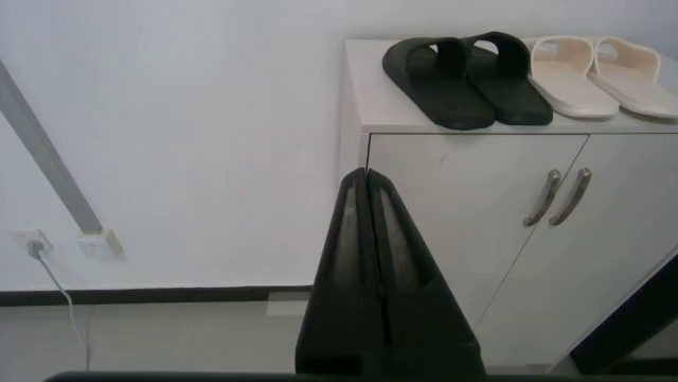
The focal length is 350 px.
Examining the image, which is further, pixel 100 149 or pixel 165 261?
pixel 165 261

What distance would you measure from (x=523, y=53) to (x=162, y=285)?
762mm

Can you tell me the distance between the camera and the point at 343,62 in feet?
1.387

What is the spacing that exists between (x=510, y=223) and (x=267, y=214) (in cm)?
40.2

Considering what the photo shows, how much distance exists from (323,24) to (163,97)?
0.237 meters

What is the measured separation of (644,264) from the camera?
16.90 inches

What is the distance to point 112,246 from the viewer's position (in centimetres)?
63.6

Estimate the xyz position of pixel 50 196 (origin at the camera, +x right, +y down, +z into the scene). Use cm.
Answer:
(-46.9, 0.6, 56.6)

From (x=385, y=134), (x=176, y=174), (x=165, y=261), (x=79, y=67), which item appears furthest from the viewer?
(x=165, y=261)

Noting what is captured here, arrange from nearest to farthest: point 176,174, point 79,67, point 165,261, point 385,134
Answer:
point 385,134 < point 79,67 < point 176,174 < point 165,261

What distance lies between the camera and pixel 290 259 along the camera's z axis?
70.7 centimetres

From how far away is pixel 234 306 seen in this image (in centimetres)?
77.5

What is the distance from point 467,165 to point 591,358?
0.647m

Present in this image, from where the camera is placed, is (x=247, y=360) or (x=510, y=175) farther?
(x=247, y=360)

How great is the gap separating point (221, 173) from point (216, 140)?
61 millimetres

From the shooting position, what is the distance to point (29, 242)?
0.628 meters

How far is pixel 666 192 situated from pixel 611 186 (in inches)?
2.66

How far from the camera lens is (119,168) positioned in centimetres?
54.0

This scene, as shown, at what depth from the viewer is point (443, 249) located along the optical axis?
0.379m

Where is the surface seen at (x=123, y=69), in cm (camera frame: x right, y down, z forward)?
(-27.4, -16.0, 44.4)

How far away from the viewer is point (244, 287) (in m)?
0.753

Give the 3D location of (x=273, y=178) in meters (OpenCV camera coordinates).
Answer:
(-0.102, -0.024, 0.570)

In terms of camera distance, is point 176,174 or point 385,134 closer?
point 385,134
